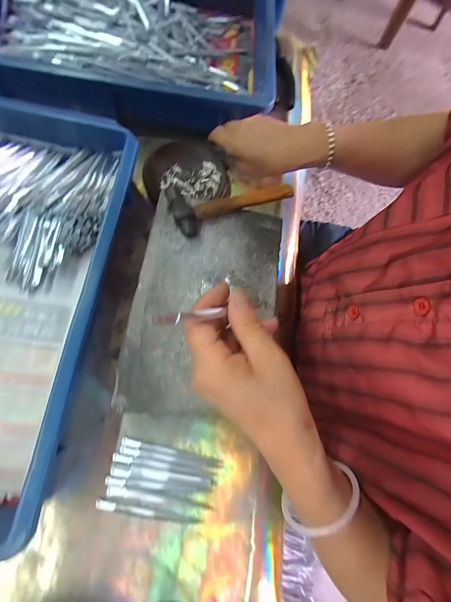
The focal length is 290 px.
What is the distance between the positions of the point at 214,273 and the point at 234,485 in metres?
0.229

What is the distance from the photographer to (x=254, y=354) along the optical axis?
0.198 metres

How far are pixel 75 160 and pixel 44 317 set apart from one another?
19.5 cm

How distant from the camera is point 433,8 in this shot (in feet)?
4.498

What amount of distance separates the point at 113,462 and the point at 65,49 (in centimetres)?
57.1

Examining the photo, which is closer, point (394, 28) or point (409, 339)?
point (409, 339)

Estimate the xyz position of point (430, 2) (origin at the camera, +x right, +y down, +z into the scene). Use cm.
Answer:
(93.5, -135.8, 133.3)

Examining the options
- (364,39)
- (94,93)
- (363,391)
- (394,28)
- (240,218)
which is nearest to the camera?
(363,391)

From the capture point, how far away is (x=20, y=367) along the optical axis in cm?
31.6

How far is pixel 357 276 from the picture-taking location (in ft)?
0.902

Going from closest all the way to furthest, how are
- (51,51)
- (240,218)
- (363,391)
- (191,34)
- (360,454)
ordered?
(363,391) → (360,454) → (240,218) → (51,51) → (191,34)

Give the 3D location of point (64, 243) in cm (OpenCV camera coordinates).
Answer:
(-18.8, -6.7, 34.1)

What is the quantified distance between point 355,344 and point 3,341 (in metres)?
0.363

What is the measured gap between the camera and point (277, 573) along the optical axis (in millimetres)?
323

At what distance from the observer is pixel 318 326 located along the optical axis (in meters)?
0.310

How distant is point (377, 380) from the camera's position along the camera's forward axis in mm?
223

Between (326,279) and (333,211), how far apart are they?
0.915 meters

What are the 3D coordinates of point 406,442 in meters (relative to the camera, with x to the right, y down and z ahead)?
(0.143, 0.112, 0.232)

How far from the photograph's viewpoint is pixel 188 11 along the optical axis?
1.615ft

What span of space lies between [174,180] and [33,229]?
0.188 m

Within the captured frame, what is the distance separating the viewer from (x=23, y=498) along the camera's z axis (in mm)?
225

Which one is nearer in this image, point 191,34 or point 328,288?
point 328,288

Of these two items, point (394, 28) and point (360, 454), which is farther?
point (394, 28)
